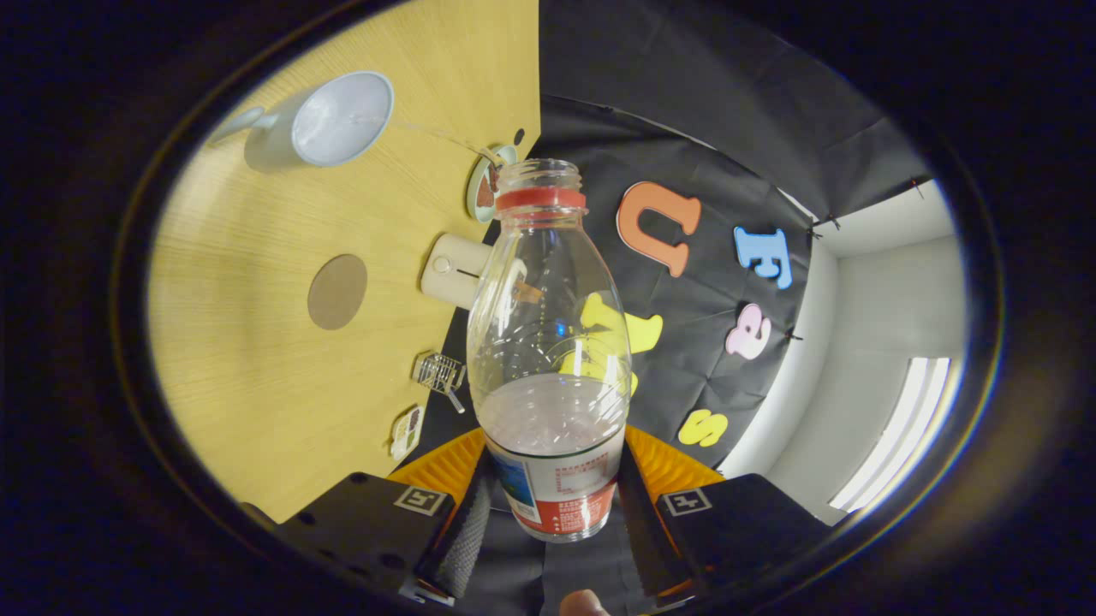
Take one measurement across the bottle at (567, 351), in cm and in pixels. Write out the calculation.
Physical size ≈ 5.9 cm
Edges: (467, 351), (628, 351)
Apparent size = 628 − 467 = 161 px
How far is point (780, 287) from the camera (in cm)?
97.2
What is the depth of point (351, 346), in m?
0.32
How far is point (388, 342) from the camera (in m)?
0.43
